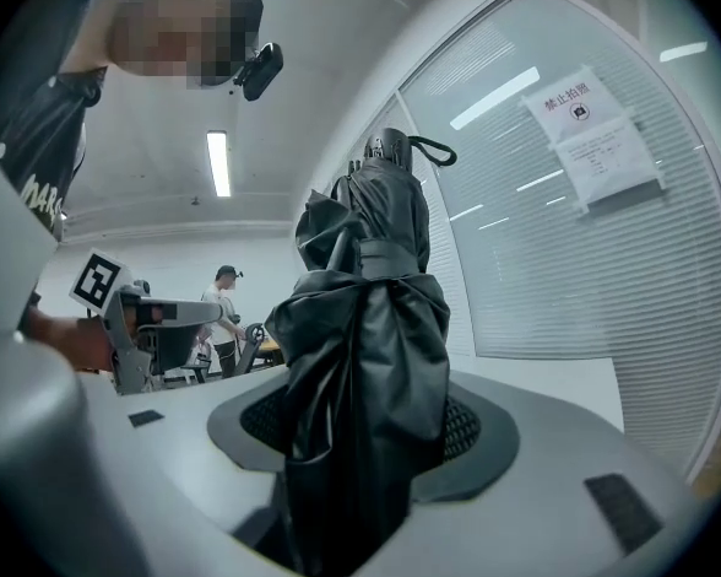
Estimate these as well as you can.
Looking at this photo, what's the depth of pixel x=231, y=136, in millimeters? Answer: 1837
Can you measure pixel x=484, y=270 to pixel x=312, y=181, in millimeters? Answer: 2317
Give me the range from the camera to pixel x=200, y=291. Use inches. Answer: 108.4
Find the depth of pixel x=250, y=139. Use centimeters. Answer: 198.8
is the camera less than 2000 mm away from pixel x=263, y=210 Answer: no
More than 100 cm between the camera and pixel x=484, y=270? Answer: no
